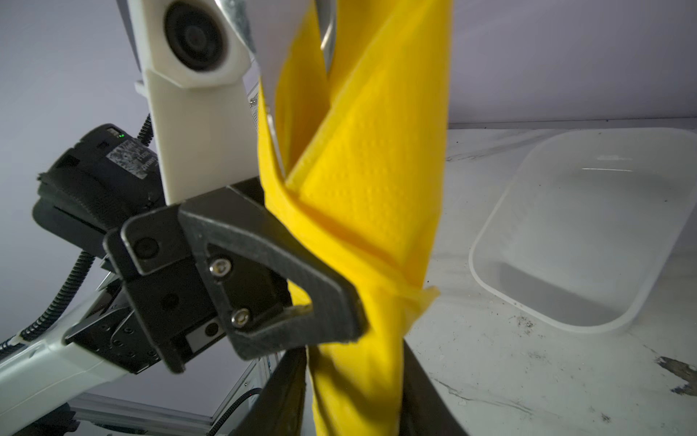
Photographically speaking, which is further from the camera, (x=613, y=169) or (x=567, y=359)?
(x=613, y=169)

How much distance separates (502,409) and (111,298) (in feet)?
1.380

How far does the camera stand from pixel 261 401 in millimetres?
65

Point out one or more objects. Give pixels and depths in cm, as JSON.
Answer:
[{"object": "white tray", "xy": [585, 226], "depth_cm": 32.6}]

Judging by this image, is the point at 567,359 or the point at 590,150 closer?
the point at 567,359

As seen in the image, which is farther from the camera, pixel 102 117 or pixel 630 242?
pixel 102 117

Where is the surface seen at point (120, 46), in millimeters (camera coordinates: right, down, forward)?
(-395, -272, 431)

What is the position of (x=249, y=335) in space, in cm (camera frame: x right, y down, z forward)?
(-3.7, 4.6, 9.6)

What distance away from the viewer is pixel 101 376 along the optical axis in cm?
19.2

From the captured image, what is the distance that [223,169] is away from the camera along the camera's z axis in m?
0.115

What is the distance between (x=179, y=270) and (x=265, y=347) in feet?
0.163

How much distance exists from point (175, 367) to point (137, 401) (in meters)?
0.757

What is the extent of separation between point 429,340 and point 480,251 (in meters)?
0.156

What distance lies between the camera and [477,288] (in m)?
0.385

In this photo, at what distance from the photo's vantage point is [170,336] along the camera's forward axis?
0.344 feet

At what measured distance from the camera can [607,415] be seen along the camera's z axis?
23.8 centimetres

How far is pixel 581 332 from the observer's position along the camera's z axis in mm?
234

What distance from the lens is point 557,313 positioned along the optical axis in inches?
11.82
